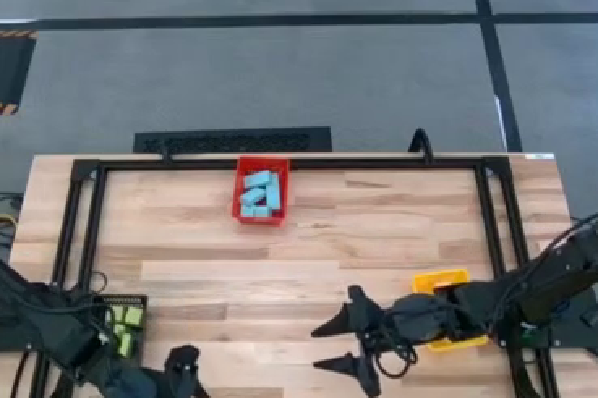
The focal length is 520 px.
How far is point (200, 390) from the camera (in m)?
0.833
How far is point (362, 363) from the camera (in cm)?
76.0
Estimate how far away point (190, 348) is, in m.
0.824
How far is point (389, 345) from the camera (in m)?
0.787
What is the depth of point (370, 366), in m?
0.757
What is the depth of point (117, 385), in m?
0.663
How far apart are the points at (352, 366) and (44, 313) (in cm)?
44.1
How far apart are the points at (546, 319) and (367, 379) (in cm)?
38.0
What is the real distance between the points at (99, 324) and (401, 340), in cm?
44.2
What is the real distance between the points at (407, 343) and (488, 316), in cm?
12.4
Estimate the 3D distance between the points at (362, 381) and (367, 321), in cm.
8.6
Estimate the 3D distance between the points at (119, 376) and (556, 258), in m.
0.599
